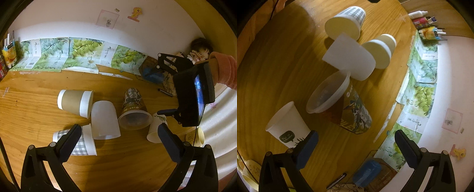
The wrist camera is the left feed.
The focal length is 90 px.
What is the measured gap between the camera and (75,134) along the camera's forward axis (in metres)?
0.09

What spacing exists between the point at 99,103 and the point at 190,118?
190mm

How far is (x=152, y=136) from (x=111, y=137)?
0.12 meters

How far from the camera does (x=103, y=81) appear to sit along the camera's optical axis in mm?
331

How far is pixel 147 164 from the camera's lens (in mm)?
209

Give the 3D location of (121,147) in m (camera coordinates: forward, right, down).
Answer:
(0.221, 0.009, 0.131)

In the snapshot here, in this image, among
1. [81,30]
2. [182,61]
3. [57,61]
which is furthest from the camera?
[57,61]

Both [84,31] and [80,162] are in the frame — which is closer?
[80,162]

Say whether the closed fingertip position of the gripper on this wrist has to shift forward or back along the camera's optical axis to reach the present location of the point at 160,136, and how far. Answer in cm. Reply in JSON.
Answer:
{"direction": "back", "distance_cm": 3.2}

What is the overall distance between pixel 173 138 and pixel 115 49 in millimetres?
387

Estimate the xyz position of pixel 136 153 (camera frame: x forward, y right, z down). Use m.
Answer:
(0.223, 0.050, 0.154)

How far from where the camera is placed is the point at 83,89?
0.28m

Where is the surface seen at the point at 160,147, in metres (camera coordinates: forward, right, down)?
(0.258, 0.143, 0.167)

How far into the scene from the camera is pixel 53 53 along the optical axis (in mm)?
298

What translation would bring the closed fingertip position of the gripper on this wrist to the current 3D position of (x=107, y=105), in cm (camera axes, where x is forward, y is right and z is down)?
(8.9, -2.7, -1.8)

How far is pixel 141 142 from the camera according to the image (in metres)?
0.25

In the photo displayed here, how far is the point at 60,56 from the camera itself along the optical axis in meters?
0.32

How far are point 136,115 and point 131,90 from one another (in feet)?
0.26

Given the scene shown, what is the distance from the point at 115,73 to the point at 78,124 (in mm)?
317

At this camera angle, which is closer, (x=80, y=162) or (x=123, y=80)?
(x=80, y=162)

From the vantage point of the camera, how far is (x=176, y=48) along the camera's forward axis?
1.174 feet

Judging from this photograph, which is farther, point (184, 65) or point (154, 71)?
point (154, 71)

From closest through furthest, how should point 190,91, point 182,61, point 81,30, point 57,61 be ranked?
point 190,91, point 182,61, point 81,30, point 57,61

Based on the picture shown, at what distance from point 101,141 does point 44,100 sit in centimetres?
20.5

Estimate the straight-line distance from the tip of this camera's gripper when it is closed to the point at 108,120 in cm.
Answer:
7.1

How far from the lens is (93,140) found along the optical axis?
14.5 cm

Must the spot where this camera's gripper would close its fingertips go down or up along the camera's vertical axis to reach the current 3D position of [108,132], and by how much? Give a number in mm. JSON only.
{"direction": "down", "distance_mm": 35}
